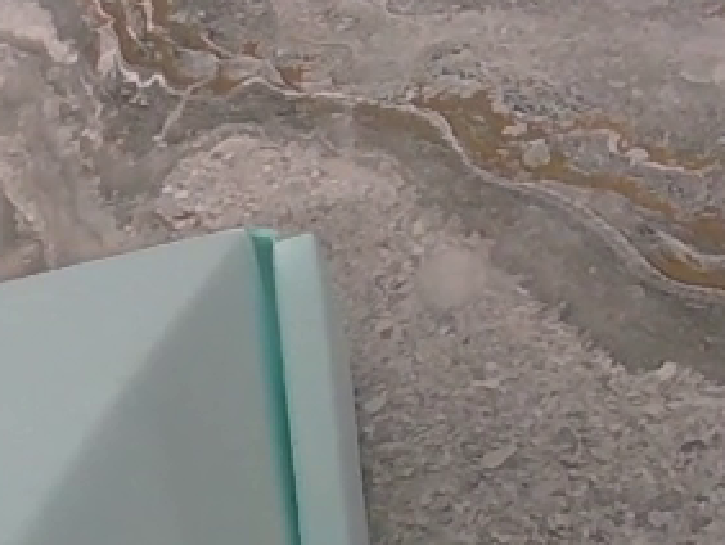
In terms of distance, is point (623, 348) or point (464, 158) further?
point (464, 158)

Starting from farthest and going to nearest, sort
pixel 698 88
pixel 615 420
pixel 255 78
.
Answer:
pixel 255 78
pixel 698 88
pixel 615 420

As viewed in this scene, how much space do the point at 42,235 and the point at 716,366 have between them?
133 mm

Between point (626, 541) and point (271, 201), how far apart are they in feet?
0.301

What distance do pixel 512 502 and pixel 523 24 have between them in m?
0.097

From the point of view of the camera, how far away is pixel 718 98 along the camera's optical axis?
0.617 feet

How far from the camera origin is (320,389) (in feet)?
0.467

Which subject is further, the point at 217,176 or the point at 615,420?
the point at 217,176

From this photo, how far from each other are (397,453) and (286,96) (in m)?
0.082

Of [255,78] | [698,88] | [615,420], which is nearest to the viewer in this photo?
[615,420]

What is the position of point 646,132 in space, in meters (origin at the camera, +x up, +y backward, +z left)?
(0.024, -0.188, -0.050)

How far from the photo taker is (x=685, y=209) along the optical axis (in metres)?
0.178

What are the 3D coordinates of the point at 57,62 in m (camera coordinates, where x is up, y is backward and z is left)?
(0.048, -0.233, 0.071)

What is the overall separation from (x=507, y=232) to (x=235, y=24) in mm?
83

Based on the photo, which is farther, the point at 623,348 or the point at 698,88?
the point at 698,88

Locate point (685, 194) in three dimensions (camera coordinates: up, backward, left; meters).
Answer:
(0.013, -0.180, -0.054)

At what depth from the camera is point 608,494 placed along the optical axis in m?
0.157

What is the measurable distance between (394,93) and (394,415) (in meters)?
0.068

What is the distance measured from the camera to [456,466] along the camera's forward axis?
0.538ft

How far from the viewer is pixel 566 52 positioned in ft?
0.658

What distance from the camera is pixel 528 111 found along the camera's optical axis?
19.6 centimetres

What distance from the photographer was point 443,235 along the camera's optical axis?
0.187 m

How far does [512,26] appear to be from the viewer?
20.7 cm
